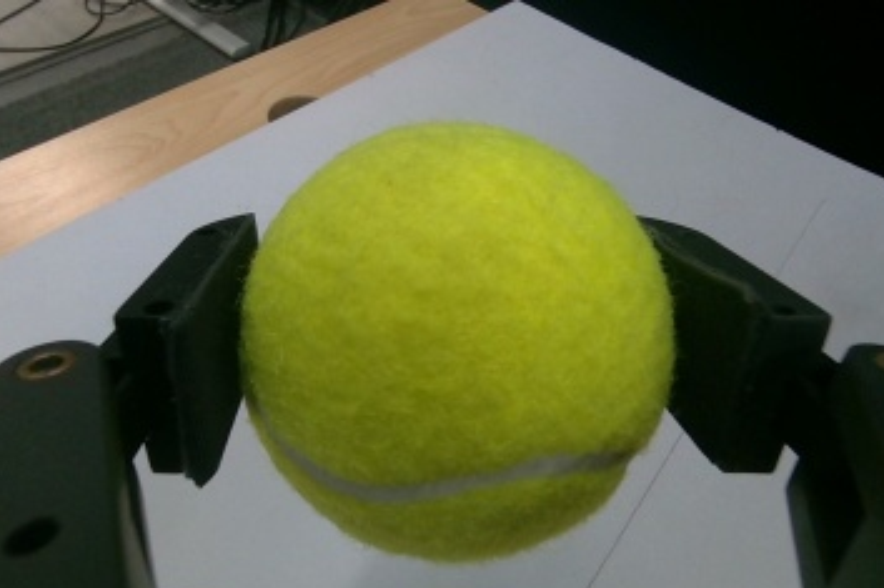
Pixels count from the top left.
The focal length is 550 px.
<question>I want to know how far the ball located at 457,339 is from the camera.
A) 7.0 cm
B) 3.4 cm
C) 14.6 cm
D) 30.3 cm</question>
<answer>A</answer>
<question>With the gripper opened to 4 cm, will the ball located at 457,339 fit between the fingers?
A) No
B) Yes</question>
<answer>A</answer>
